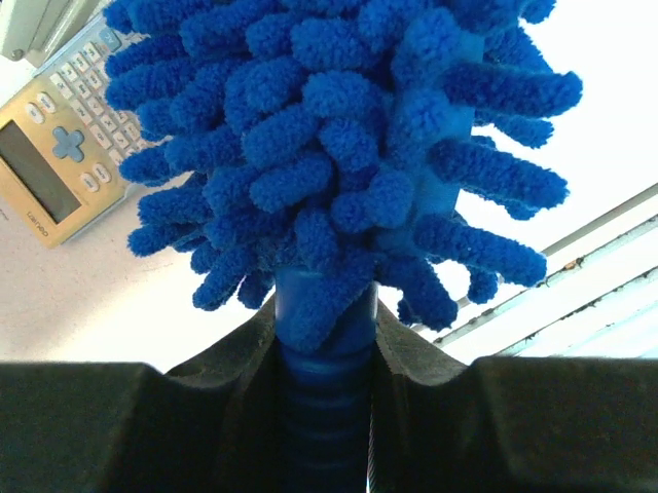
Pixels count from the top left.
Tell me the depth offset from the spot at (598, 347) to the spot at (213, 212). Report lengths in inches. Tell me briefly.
Something like -7 inches.
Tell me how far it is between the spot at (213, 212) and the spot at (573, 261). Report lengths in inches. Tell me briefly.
Close to 9 inches.
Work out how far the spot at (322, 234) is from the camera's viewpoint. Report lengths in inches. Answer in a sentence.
The spot at (322, 234) sits about 3 inches away.
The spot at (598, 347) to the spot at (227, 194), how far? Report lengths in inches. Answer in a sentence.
The distance is about 11 inches.
